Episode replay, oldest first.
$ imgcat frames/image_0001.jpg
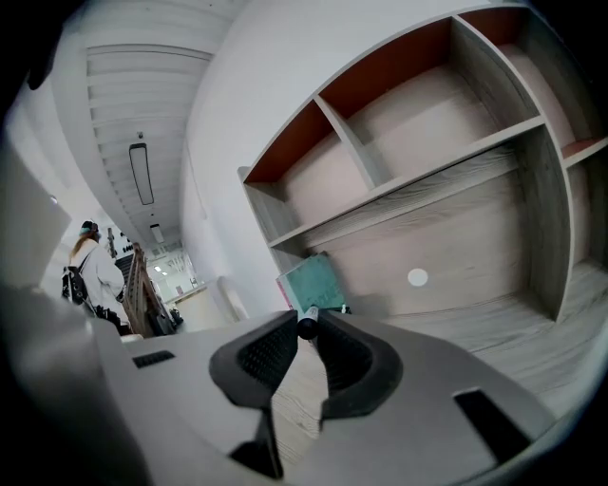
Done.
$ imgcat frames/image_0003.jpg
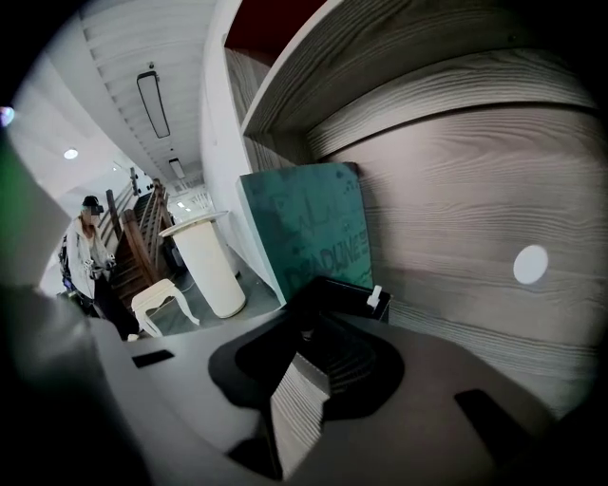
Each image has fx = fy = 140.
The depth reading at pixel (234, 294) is 1060 millimetres.
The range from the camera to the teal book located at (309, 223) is 160 millimetres.
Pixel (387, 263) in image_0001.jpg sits 338 millimetres from the camera.
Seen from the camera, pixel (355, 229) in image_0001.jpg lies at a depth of 360 millimetres.
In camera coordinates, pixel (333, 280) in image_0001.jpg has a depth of 438 millimetres.
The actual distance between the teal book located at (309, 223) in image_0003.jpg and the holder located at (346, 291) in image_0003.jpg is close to 85 millimetres.
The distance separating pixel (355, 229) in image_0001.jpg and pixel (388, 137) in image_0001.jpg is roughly 233 millimetres.
